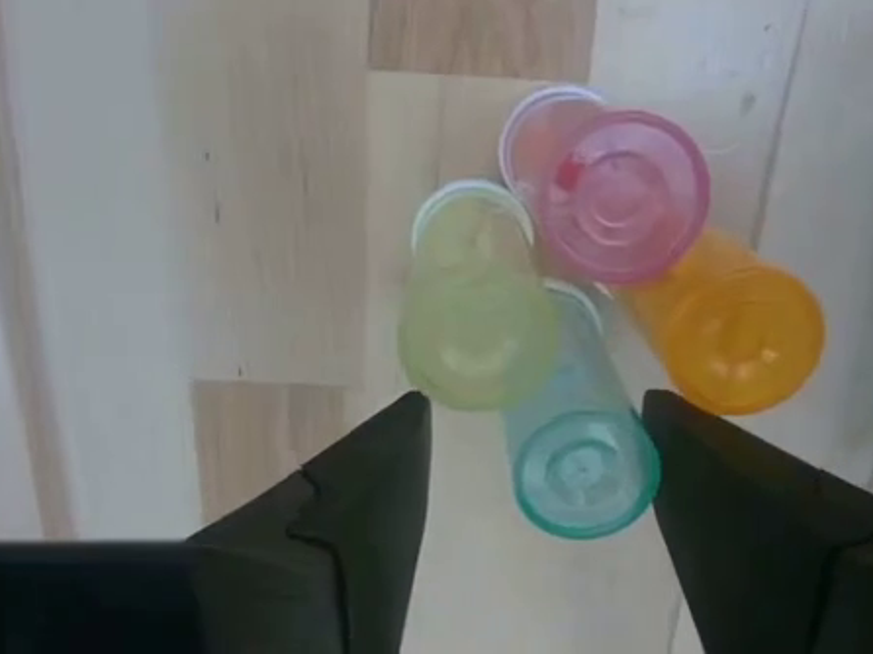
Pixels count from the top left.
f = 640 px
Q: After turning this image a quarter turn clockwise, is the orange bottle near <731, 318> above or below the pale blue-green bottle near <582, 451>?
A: Below.
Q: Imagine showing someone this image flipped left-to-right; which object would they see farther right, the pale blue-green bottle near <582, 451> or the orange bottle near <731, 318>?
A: The pale blue-green bottle.
